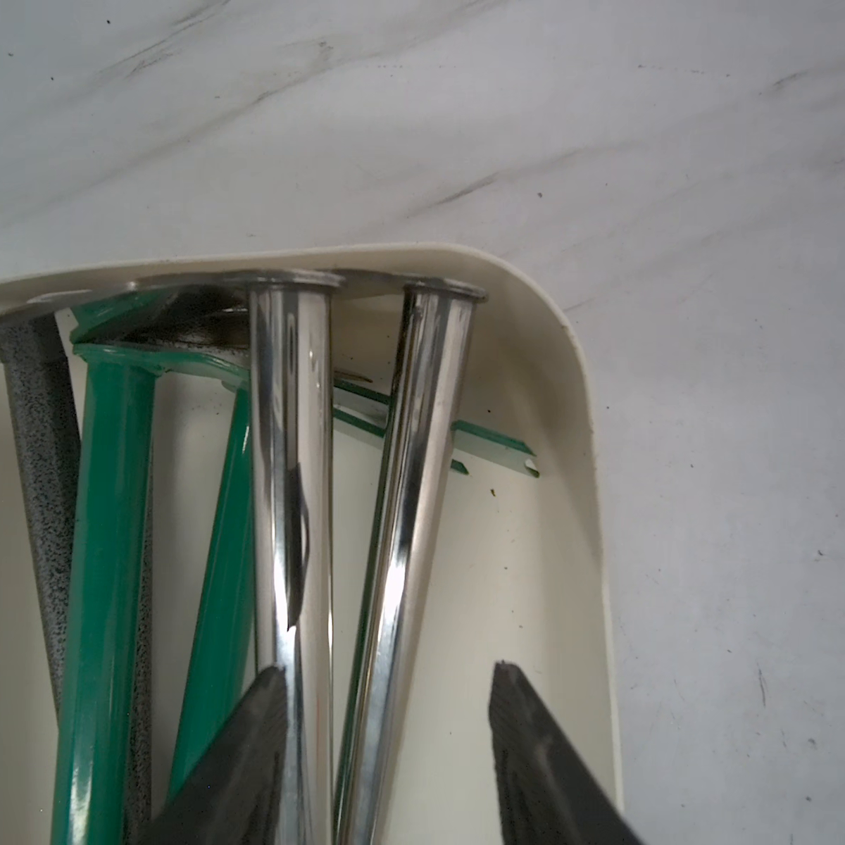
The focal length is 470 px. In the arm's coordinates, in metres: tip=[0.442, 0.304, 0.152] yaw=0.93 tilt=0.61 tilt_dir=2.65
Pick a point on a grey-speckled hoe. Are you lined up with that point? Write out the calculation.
Grey-speckled hoe: pixel (42, 453)
Going straight down, the gripper lands at: (414, 621)
Error right in the image ≈ -0.148 m
Error up in the image ≈ 0.051 m
Image right, in the arm's axes = (cos(yaw), sin(yaw)) = (cos(0.93), sin(0.93)) = (0.598, 0.802)
Image up, in the arm's axes = (-sin(yaw), cos(yaw)) = (-0.802, 0.598)
Move = error right * image right + error up * image up = -0.148 * (0.598, 0.802) + 0.051 * (-0.802, 0.598) = (-0.129, -0.088) m
Target = tip + move = (0.442, 0.304) + (-0.129, -0.088) = (0.313, 0.216) m
Distance to move = sqrt((-0.129)^2 + (-0.088)^2) = 0.156 m
Lined up (within 0.02 m)? 0.156 >= 0.02, so no
